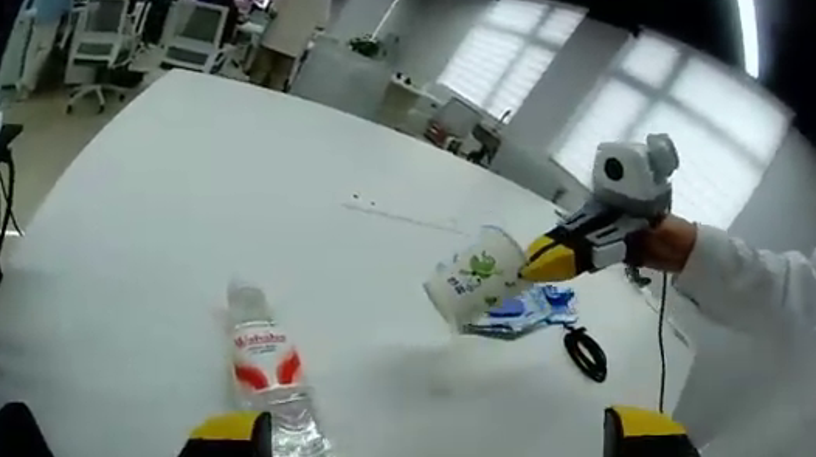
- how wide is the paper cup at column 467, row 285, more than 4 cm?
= yes
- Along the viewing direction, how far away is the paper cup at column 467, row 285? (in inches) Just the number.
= 10.6
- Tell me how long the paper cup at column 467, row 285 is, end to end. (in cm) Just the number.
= 8.8
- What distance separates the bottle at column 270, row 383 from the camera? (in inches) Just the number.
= 6.7
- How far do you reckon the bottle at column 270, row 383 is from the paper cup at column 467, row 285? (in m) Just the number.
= 0.169
